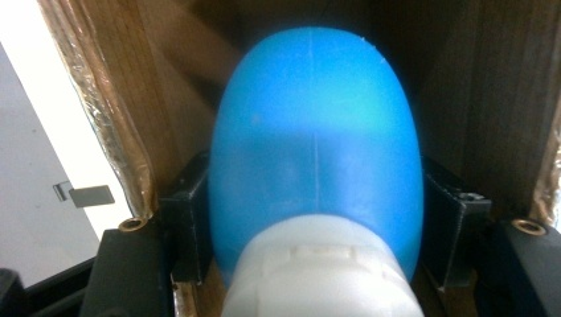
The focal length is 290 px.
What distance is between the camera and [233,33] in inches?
6.65

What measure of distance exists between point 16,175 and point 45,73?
1.127m

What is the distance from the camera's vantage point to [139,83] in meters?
0.077

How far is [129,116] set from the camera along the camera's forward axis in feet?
0.230

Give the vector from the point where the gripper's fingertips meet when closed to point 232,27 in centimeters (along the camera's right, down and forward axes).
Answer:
(-3.8, -8.5, 5.5)

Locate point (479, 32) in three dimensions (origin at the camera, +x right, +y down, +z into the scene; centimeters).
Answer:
(5.7, -3.7, 8.2)

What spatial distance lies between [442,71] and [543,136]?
5.0 cm

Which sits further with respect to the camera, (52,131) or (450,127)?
(52,131)

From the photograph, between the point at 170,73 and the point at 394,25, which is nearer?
the point at 170,73

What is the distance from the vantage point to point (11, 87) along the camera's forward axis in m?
0.929

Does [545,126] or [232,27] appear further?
[232,27]

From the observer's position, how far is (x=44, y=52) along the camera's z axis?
0.783 ft

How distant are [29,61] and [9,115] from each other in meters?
1.009

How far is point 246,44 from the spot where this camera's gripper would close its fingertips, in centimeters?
12.4

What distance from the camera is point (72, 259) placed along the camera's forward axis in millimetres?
1200

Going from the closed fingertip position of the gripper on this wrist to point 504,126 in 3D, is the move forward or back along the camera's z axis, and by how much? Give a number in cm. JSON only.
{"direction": "back", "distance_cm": 3.9}

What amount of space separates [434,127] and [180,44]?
10.0cm

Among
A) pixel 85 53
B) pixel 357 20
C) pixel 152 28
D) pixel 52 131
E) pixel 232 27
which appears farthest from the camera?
pixel 52 131

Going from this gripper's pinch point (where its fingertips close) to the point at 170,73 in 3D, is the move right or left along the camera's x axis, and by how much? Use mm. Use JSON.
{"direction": "left", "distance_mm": 46}

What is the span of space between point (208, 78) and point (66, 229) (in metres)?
1.341

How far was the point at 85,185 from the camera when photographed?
28.8 centimetres

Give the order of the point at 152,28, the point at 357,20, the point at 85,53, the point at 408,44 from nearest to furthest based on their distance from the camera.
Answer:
the point at 85,53
the point at 152,28
the point at 408,44
the point at 357,20

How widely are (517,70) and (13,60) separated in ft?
1.122

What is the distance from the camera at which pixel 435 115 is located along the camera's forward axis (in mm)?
113

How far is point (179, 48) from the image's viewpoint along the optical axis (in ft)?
0.333

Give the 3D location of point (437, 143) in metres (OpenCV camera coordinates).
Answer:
(0.057, -0.006, 0.104)

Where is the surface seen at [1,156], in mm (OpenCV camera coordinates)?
(-1003, -8, 1027)
